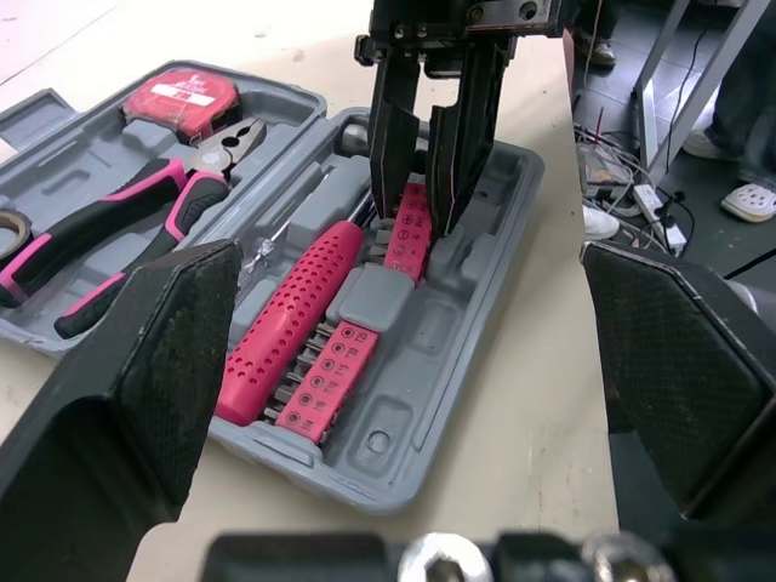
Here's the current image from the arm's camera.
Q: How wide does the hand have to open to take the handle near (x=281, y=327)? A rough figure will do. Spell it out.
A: Two centimetres
